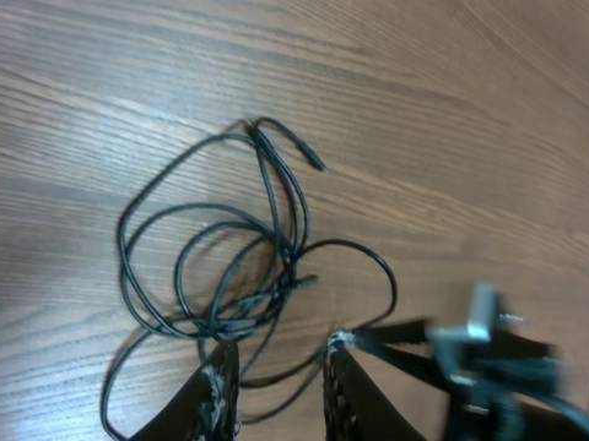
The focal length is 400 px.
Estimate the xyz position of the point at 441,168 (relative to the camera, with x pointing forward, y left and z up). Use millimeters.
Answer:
(495, -181, 64)

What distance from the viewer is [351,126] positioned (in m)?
0.415

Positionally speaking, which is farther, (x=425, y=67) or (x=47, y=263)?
(x=425, y=67)

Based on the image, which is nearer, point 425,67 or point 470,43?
point 425,67

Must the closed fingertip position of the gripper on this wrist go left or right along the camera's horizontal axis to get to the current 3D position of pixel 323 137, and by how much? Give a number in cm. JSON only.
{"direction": "right", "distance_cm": 3.1}

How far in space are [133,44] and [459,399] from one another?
0.325 meters

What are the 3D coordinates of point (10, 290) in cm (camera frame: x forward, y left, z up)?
(28.2, 20.5, -5.1)

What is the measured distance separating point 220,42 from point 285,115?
0.279 feet

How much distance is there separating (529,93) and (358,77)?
310 millimetres

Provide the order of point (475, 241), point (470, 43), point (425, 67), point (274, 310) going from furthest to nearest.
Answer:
point (475, 241) → point (470, 43) → point (425, 67) → point (274, 310)

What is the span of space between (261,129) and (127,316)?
20.0 cm

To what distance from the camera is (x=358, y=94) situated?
41.3 centimetres

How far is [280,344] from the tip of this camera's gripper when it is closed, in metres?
0.331

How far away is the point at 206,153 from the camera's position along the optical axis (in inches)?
13.41

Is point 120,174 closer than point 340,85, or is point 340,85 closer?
point 120,174

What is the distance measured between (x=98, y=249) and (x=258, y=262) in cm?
14.1

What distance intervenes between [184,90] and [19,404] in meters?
0.276

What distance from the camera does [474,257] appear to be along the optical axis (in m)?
0.559

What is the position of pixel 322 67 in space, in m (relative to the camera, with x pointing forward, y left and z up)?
(0.386, -0.026, 0.148)

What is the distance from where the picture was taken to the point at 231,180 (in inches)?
14.01

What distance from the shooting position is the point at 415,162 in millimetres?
470

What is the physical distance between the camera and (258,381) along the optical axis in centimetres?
40.5

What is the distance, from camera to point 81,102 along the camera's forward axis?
287 millimetres

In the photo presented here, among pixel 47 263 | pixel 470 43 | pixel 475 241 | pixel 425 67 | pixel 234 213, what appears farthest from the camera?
pixel 475 241

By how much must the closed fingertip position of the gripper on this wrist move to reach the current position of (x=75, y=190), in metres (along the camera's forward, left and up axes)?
(0.199, 0.161, 0.056)

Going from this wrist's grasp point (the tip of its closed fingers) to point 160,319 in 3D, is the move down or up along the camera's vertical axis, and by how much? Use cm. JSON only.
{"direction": "down", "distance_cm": 5.0}

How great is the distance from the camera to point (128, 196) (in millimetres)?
314
